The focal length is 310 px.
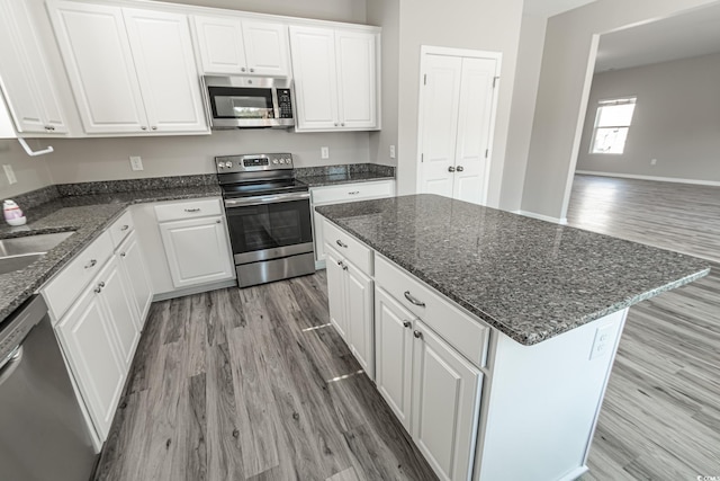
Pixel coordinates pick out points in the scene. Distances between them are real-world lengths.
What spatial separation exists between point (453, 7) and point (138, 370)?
4015 mm

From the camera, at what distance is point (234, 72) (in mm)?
2723

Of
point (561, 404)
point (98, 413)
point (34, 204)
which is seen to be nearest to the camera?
point (561, 404)

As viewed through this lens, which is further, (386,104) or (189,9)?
(386,104)

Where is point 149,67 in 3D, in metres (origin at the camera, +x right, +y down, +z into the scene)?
(-1.67, -1.37, 2.49)

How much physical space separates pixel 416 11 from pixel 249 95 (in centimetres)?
172

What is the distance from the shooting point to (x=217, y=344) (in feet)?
7.34

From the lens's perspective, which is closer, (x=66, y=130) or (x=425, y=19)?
(x=66, y=130)

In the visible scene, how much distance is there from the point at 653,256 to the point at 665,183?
983 cm

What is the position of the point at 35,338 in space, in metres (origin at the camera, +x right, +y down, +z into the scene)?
(-1.12, 0.34, 1.08)

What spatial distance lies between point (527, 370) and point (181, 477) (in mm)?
1481

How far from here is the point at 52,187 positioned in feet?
8.55

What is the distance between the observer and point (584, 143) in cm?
1000

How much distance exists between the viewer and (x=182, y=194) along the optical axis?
2.66 metres

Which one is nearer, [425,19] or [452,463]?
[452,463]

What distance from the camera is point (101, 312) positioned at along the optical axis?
5.31 feet

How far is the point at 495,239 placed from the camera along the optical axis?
1.39m

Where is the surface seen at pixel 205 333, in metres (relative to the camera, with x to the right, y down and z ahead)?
(-1.16, 0.70, 2.36)

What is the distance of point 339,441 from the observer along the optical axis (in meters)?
1.51

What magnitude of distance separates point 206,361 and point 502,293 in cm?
194

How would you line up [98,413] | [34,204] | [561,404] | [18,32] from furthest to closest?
[34,204] → [18,32] → [98,413] → [561,404]

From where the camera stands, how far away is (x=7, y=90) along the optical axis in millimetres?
1697

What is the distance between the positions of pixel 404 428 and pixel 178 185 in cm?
288
